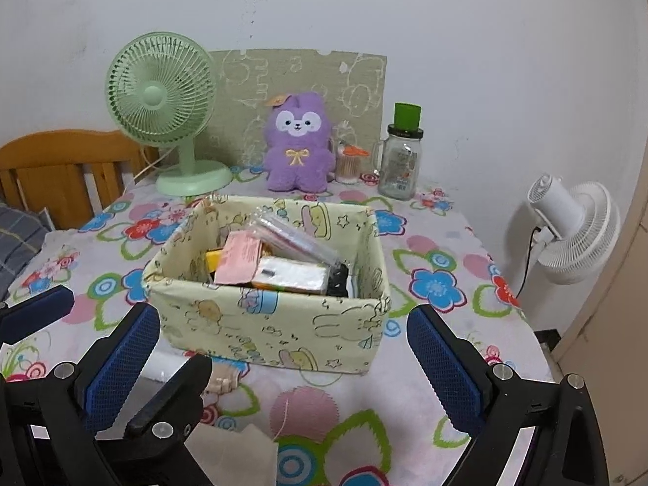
1. Edge to edge, how wide is the purple plush toy? A rough figure will do. Reply in plain English.
It's about 5 inches across.
2. the depth at the yellow cartoon-print box? A rough figure will do. Reply in plain English.
Around 9 inches.
3. please estimate depth for the pink packet
A rough figure will do. Reply in plain English.
The depth is 11 inches.
